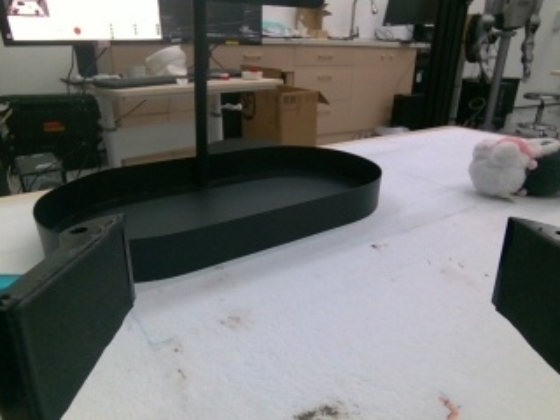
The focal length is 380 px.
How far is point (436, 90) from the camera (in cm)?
240.9
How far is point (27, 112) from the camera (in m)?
2.274
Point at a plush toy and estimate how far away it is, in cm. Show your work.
Position in the image: (520, 167)
Edges: (548, 139), (548, 195)
Apparent size = 195 - 139 = 56 px
True size ≈ 5.5 cm
Distance = focal length · true size / apparent size = 380 · 5.5 / 56 = 37.3 cm
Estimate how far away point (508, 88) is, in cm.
352.5
